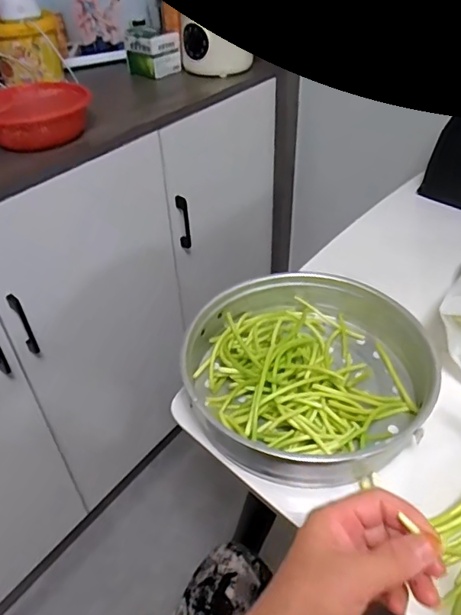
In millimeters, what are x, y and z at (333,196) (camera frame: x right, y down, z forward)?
(274, -296, 1309)

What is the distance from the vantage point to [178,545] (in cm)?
118.2

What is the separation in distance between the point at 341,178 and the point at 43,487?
1015 mm

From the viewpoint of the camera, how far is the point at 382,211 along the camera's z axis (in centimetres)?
82.9

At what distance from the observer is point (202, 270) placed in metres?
1.12

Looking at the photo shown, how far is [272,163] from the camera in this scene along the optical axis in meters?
1.19

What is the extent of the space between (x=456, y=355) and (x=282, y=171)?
0.81 m

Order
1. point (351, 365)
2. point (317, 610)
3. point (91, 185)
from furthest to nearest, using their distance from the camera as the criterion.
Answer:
1. point (91, 185)
2. point (351, 365)
3. point (317, 610)

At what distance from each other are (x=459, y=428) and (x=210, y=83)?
0.84m

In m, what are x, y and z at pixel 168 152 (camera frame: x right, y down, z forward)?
(-0.112, -0.281, 0.887)

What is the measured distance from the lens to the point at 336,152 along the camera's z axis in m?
1.24

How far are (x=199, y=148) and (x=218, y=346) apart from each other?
0.52 m

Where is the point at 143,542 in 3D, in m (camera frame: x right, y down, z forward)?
(-0.209, 0.568, 1.183)

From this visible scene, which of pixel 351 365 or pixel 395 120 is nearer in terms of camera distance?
pixel 351 365

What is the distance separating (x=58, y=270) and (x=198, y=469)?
690 millimetres

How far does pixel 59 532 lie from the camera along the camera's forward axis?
107.3 centimetres

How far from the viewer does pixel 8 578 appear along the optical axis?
3.290 feet

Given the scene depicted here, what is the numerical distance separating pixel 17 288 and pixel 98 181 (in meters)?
0.21

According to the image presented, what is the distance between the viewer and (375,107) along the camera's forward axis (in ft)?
3.88

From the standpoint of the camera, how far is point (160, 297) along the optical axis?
3.437 feet

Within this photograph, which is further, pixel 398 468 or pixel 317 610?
pixel 398 468

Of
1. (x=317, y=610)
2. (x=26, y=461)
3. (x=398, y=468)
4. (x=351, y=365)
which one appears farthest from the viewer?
(x=26, y=461)

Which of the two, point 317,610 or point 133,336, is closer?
point 317,610
